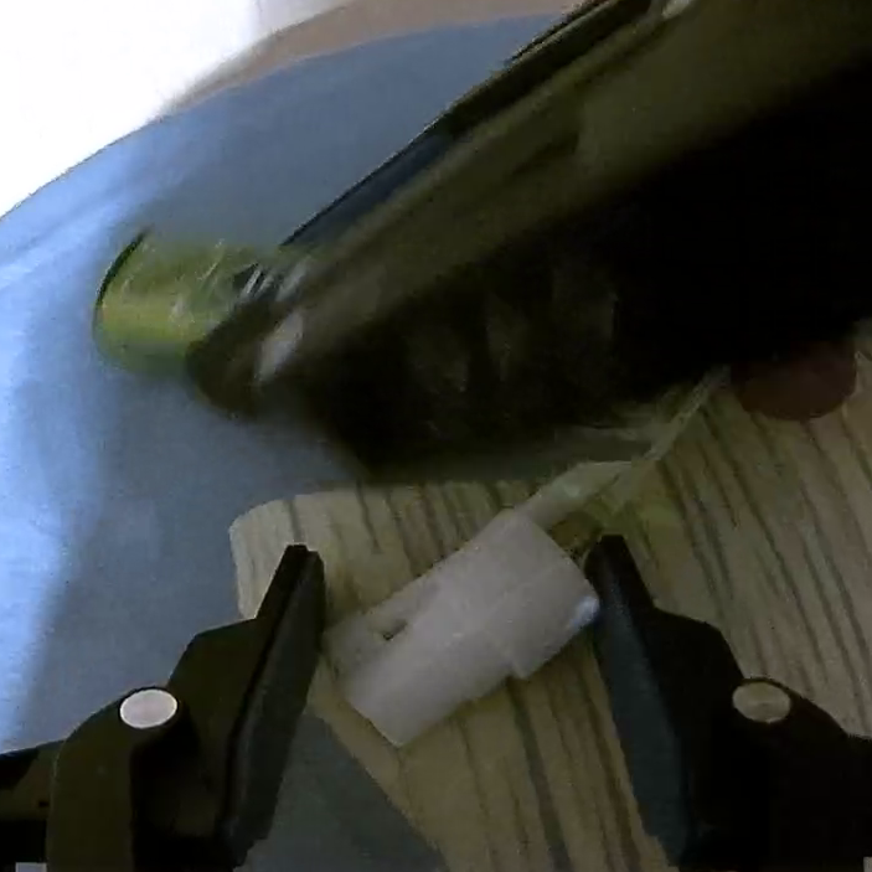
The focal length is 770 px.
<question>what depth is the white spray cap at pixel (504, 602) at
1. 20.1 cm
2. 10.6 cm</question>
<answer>2</answer>
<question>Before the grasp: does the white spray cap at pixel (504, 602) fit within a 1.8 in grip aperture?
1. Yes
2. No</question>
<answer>1</answer>
